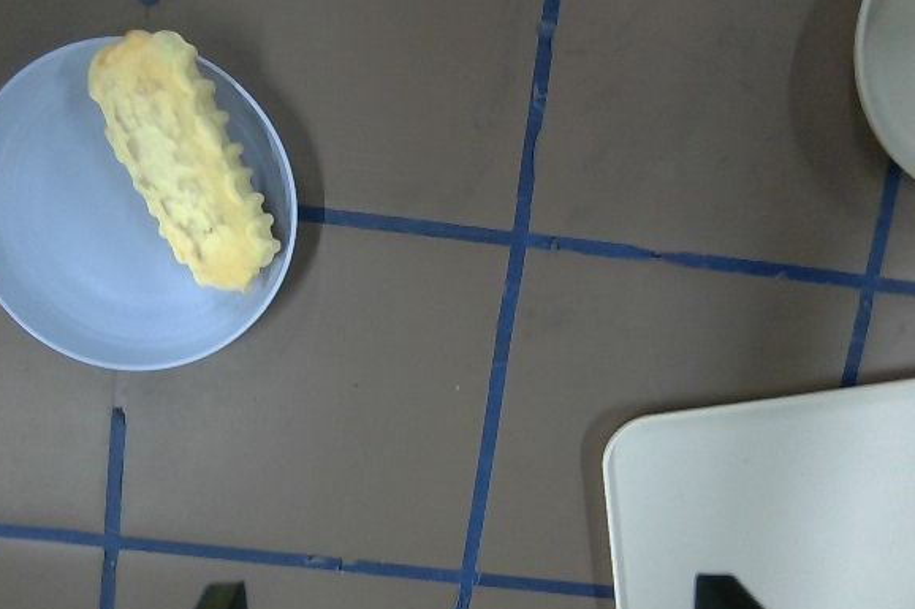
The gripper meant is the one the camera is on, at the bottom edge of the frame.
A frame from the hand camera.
The plate at (72,257): lateral and vertical shift needed to align the TCP? left 22.7 centimetres / up 6.9 centimetres
How far should the end effector advance along its axis to be level with the plate at (72,257)? 31.3 centimetres
